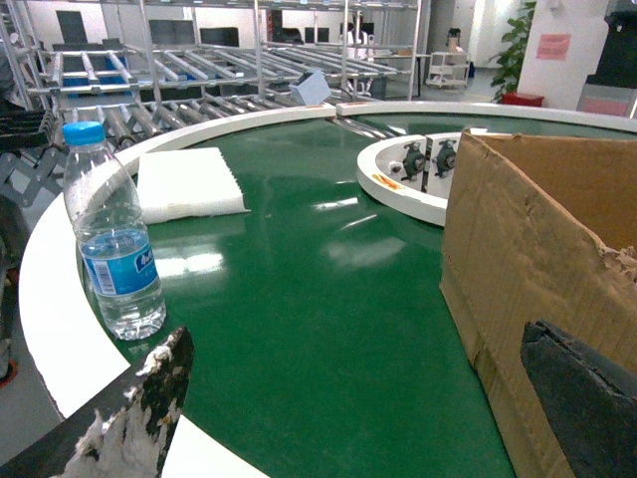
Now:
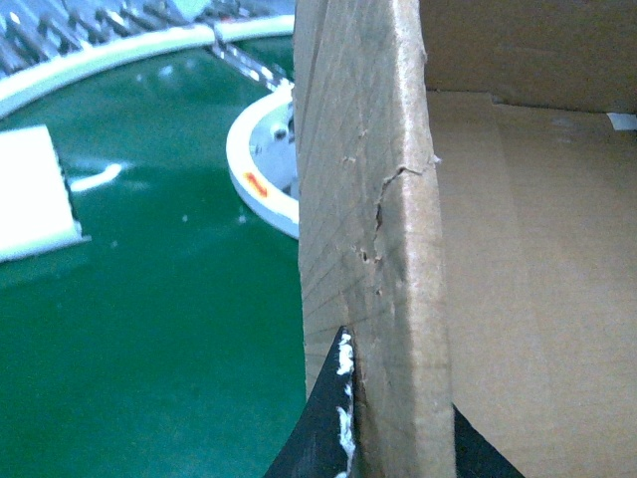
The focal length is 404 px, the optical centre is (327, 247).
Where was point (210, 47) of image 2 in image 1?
[330, 118]
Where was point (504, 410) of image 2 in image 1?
out of view
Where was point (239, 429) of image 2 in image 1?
[386, 324]
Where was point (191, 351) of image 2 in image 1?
[338, 276]
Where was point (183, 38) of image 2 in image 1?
[311, 112]
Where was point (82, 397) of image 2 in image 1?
[252, 293]
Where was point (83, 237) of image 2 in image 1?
[245, 209]
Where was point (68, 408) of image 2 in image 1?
[241, 298]
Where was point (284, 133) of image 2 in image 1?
[399, 168]
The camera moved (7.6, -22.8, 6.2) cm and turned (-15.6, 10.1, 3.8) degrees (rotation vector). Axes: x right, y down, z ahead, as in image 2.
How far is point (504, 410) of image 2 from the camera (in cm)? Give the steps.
Same point in image 1: out of view, so can't triangulate
Depth by eye: about 24.6 cm
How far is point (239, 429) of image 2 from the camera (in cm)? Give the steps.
Same point in image 1: (386, 324)
Lens distortion: small
Without the rotation = (386, 324) rotated by (15.6, -10.1, -3.8) degrees = (315, 211)
Shift in y = 211 - 429 = -218 px
Pixels from centre = 211 - 247 = -36 px
Depth = (focal length * move down - pixels from centre * move ahead) / shift = (404 * (-22.8) - (-36) * 6.2) / (-218) = (-9211.2 - (-223.2)) / (-218) = -8988 / (-218) = 41.2 cm
